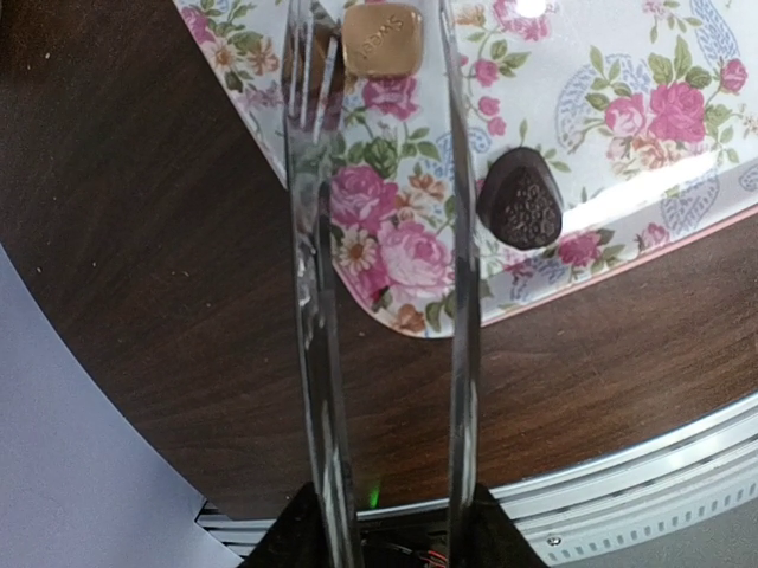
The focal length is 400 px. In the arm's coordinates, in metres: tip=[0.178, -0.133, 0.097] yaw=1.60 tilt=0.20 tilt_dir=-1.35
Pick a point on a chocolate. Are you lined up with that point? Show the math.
Chocolate: pixel (519, 206)
Going straight down, the gripper lands at: (435, 324)
Error right in the image ~ 0.027 m
Error up in the image ~ 0.060 m
Image right, in the arm's axes = (cos(yaw), sin(yaw)) = (cos(1.60), sin(1.60)) = (-0.029, 1.000)
Image up, in the arm's axes = (-sin(yaw), cos(yaw)) = (-1.000, -0.029)
Move = error right * image right + error up * image up = 0.027 * (-0.029, 1.000) + 0.060 * (-1.000, -0.029) = (-0.061, 0.025) m
New position = tip + move = (0.178, -0.133) + (-0.061, 0.025) = (0.117, -0.108) m
Length of the move = sqrt((-0.061)**2 + 0.025**2) = 0.066 m
Lined up (within 0.02 m)? 0.066 >= 0.02, so no
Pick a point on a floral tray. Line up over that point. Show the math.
Floral tray: pixel (633, 94)
Going straight down, the gripper lands at: (435, 324)
Error right in the image ~ 0.066 m
Error up in the image ~ 0.102 m
Image right, in the arm's axes = (cos(yaw), sin(yaw)) = (cos(1.60), sin(1.60)) = (-0.029, 1.000)
Image up, in the arm's axes = (-sin(yaw), cos(yaw)) = (-1.000, -0.029)
Move = error right * image right + error up * image up = 0.066 * (-0.029, 1.000) + 0.102 * (-1.000, -0.029) = (-0.104, 0.063) m
New position = tip + move = (0.178, -0.133) + (-0.104, 0.063) = (0.074, -0.070) m
Length of the move = sqrt((-0.104)**2 + 0.063**2) = 0.122 m
Already lined up (within 0.02 m)? 0.122 >= 0.02, so no
